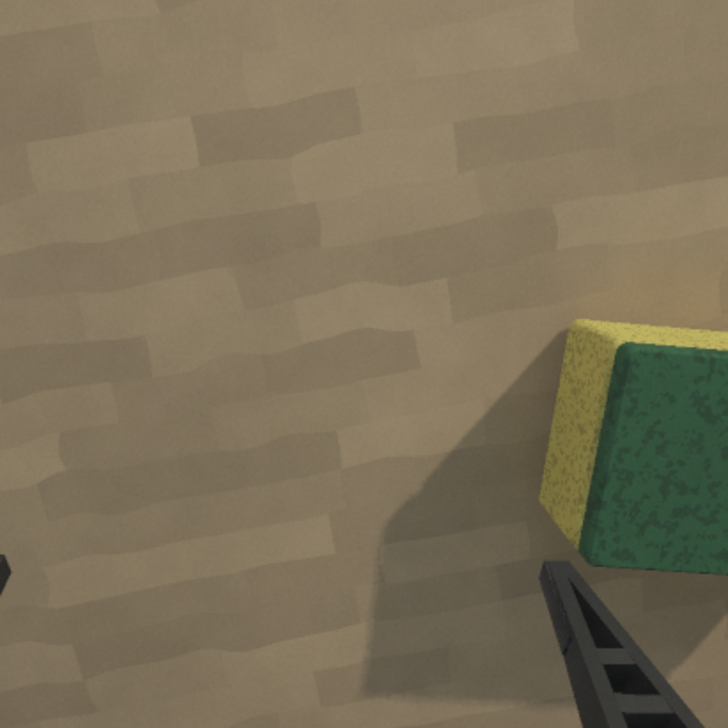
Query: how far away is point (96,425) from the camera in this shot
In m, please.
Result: Looks like 0.18 m.
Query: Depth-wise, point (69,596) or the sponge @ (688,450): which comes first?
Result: the sponge @ (688,450)
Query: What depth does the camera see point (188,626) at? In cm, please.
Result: The camera is 20 cm from point (188,626).
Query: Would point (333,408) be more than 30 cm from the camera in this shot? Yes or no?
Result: no
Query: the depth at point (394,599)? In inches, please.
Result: About 8 in from the camera.
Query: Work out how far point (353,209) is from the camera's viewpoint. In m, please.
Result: Roughly 0.17 m from the viewpoint.
